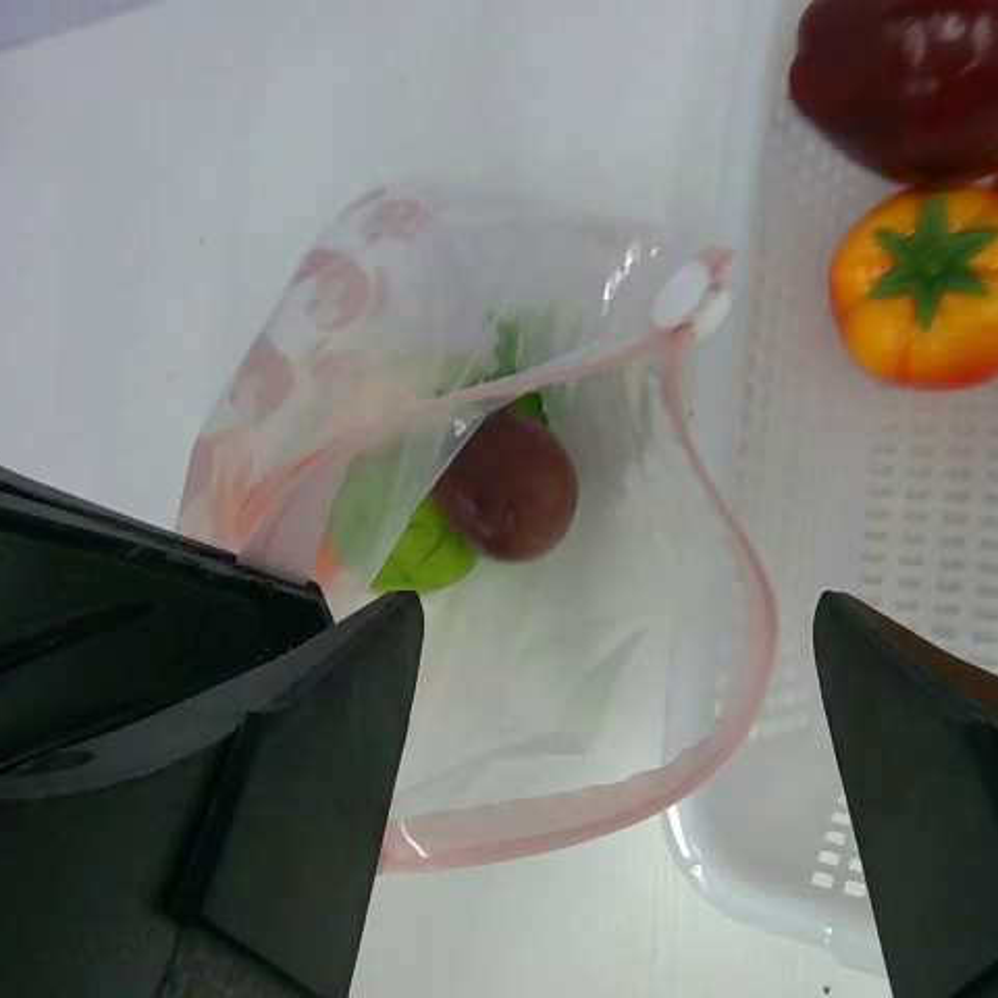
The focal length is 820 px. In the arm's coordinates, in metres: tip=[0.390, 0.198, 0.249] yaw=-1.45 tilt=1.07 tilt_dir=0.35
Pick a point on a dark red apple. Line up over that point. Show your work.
Dark red apple: pixel (928, 88)
Spot straight below the gripper: (823, 626)
Offset right in the image ~ 0.060 m
Offset up in the image ~ 0.165 m
Image right, in the arm's axes = (cos(yaw), sin(yaw)) = (cos(-1.45), sin(-1.45)) = (0.121, -0.993)
Image up, in the arm's axes = (-sin(yaw), cos(yaw)) = (0.993, 0.121)
Move = offset right * image right + offset up * image up = 0.060 * (0.121, -0.993) + 0.165 * (0.993, 0.121) = (0.171, -0.040) m
Target = tip + move = (0.390, 0.198) + (0.171, -0.040) = (0.561, 0.158) m
Length of the move = sqrt(0.171**2 + (-0.040)**2) = 0.176 m
Lined up before the move (within 0.02 m)? 0.176 >= 0.02, so no
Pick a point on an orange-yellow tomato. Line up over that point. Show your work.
Orange-yellow tomato: pixel (940, 279)
Spot straight below the gripper: (823, 626)
Offset right in the image ~ 0.059 m
Offset up in the image ~ 0.120 m
Image right, in the arm's axes = (cos(yaw), sin(yaw)) = (cos(-1.45), sin(-1.45)) = (0.121, -0.993)
Image up, in the arm's axes = (-sin(yaw), cos(yaw)) = (0.993, 0.121)
Move = offset right * image right + offset up * image up = 0.059 * (0.121, -0.993) + 0.120 * (0.993, 0.121) = (0.126, -0.044) m
Target = tip + move = (0.390, 0.198) + (0.126, -0.044) = (0.516, 0.154) m
Length of the move = sqrt(0.126**2 + (-0.044)**2) = 0.133 m
Lined up before the move (within 0.02 m)? 0.133 >= 0.02, so no
